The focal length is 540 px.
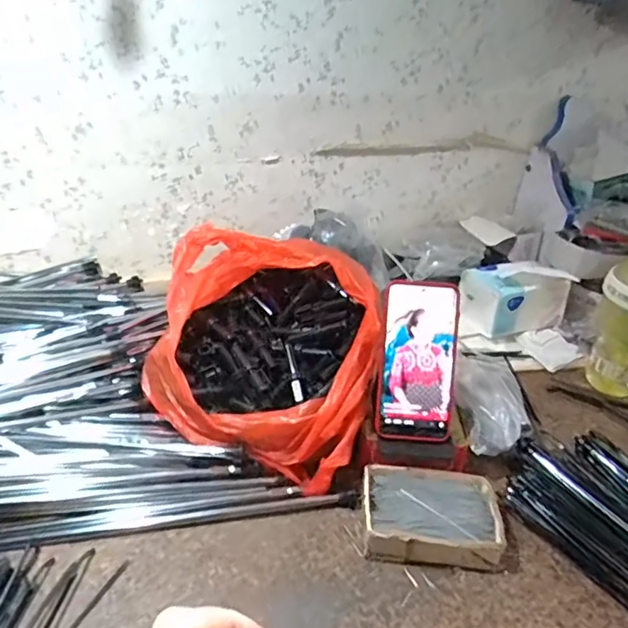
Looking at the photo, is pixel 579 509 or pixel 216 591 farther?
pixel 579 509

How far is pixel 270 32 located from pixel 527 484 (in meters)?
0.644

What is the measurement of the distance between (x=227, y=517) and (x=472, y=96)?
0.736 m

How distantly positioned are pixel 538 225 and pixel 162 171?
62.9 cm

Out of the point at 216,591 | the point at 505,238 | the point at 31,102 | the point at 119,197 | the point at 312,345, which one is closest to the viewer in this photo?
the point at 216,591

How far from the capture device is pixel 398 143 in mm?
871

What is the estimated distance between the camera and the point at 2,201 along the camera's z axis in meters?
0.741

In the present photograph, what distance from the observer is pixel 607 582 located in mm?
506

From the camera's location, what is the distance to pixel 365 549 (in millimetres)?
517

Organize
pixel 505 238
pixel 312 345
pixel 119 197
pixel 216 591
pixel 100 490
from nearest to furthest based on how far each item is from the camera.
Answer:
pixel 216 591 → pixel 100 490 → pixel 312 345 → pixel 119 197 → pixel 505 238

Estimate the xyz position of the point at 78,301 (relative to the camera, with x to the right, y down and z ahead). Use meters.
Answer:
(-0.317, -0.017, 0.729)

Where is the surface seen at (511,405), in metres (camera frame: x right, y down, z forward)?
(0.229, 0.105, 0.627)

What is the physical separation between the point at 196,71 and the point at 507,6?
1.544 feet

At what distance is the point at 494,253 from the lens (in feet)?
3.055

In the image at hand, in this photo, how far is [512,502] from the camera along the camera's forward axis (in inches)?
22.44

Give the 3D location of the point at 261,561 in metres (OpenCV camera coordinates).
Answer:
(-0.049, 0.230, 0.504)

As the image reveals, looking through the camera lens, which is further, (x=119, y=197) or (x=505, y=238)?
(x=505, y=238)

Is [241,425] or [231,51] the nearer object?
[241,425]

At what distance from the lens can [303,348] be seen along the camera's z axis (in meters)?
0.613

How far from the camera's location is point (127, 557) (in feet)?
1.633

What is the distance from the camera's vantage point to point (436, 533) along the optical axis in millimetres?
509

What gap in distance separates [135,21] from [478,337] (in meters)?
0.639

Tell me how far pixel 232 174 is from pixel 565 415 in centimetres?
58.1
